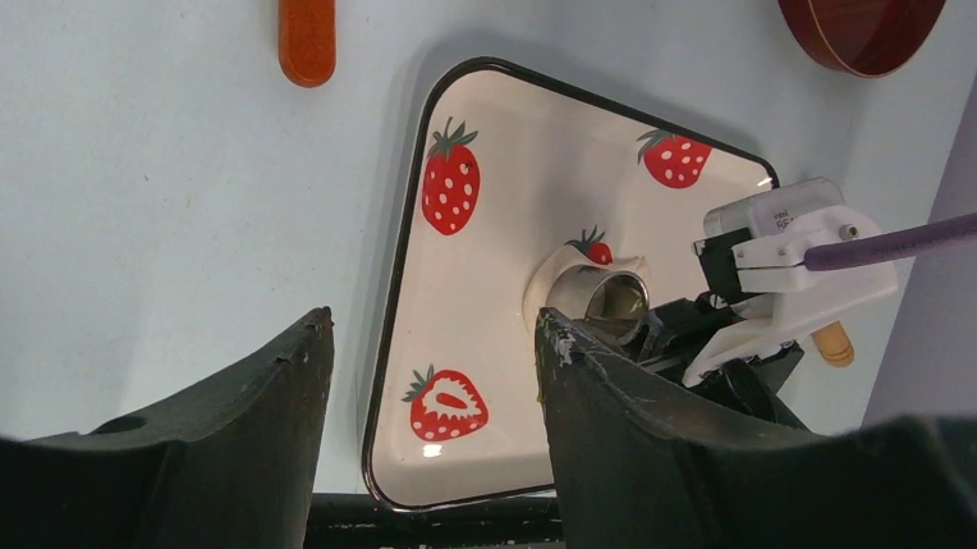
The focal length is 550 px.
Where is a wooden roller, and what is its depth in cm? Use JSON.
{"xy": [308, 10], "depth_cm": 24.8}
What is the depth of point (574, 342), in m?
0.115
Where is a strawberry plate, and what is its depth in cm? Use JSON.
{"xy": [553, 170], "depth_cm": 35.2}
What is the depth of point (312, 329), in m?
0.125
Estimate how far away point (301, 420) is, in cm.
11.2
